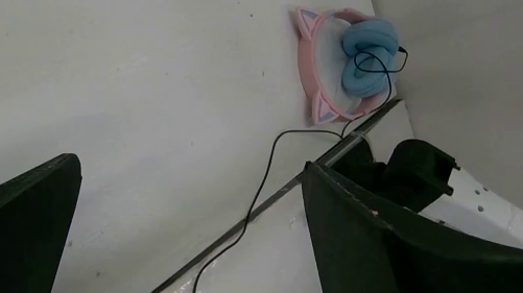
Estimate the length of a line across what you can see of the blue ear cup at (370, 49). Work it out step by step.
Real size ~ 12.0 cm
Edges: (370, 20), (370, 95)
Size in the image = 95 - 20 = 75 px
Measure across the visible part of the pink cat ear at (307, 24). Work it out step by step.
Real size ~ 4.4 cm
Edges: (307, 9), (307, 39)
Size in the image = 39 - 9 = 30 px
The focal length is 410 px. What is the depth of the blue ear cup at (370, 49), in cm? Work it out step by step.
Depth = focal length * real size / size in the image = 410 * 12.0 / 75 = 65.6 cm
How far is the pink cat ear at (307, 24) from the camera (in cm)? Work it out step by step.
Depth = focal length * real size / size in the image = 410 * 4.4 / 30 = 60.1 cm
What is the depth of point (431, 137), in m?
0.816
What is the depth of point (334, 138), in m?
0.643
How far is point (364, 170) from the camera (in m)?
0.593
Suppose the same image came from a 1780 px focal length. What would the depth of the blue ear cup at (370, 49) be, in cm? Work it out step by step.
Depth = focal length * real size / size in the image = 1780 * 12.0 / 75 = 284.8 cm
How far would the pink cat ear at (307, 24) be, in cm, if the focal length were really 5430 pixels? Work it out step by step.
Depth = focal length * real size / size in the image = 5430 * 4.4 / 30 = 796.4 cm
